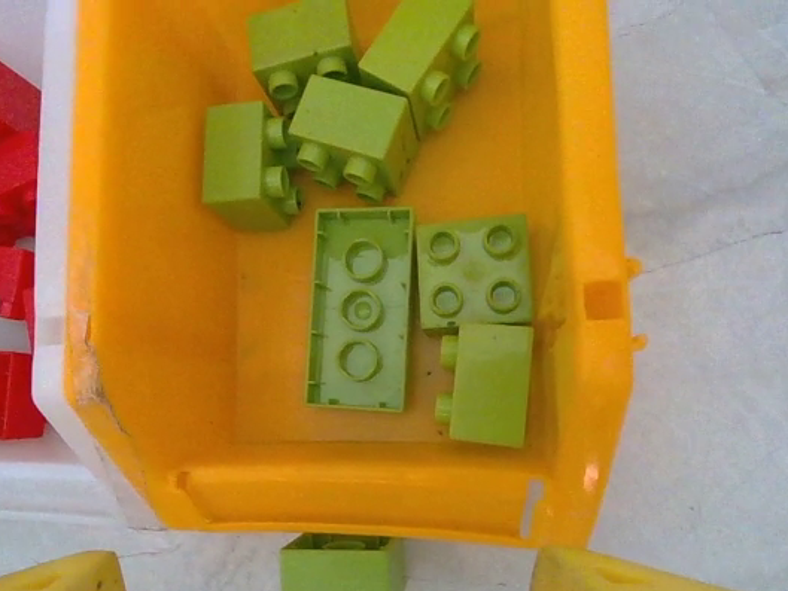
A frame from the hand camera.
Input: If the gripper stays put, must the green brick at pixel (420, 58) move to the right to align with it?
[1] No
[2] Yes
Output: [1] No
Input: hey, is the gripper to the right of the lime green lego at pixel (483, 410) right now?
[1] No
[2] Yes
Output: [1] No
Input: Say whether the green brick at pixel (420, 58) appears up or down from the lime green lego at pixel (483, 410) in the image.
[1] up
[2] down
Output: [1] up
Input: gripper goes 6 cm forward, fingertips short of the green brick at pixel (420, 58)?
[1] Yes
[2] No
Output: [1] Yes
